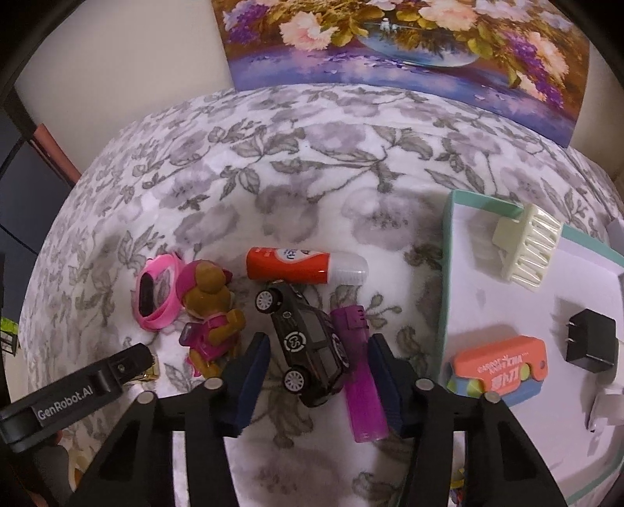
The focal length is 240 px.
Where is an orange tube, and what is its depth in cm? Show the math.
Pixel: (296, 265)
Edge pixels: (246, 263), (368, 271)
Size in pixels = √((368 - 246)² + (271 - 263)²) = 122 px
Physical size ≈ 7.6 cm
Distance from the camera = focal length × physical size / size in pixels = 240 × 7.6 / 122 = 15.0 cm
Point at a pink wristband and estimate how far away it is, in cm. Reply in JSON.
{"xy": [156, 295], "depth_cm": 17.4}
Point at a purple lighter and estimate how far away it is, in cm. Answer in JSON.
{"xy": [363, 382], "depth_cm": 12.1}
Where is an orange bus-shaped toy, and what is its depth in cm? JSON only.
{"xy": [499, 370], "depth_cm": 9.4}
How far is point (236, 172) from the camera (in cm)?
21.5
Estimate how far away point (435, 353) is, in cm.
12.5
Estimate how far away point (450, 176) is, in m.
0.177
